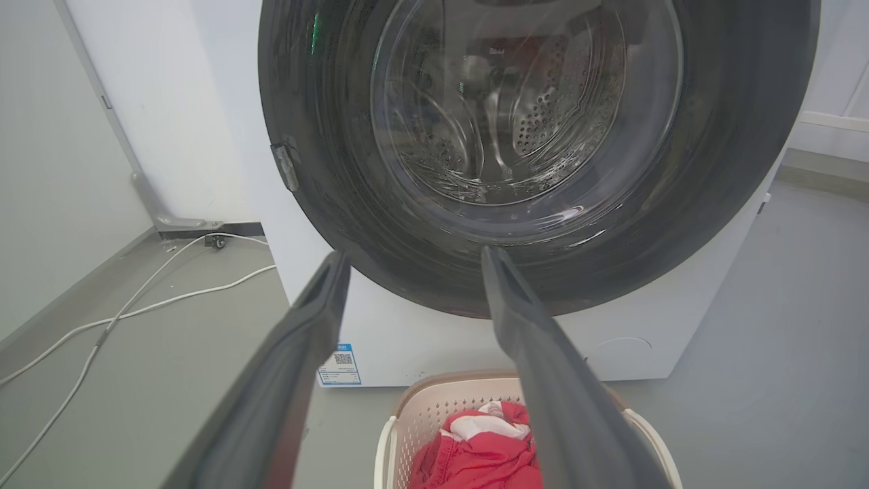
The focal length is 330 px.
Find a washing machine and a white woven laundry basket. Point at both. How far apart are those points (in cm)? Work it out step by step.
Washing machine: at (557, 130), depth: about 39.0 cm
White woven laundry basket: at (448, 394), depth: about 46.7 cm
Difference across the image: about 37.2 cm
Depth difference = 46.7 - 39.0 = 7.7 cm
Total distance = sqrt(difference across the image^2 + depth difference^2) = sqrt(37.2^2 + 7.7^2) = 38.0 cm
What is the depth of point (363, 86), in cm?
32.6
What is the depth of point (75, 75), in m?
0.808
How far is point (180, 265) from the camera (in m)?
0.999
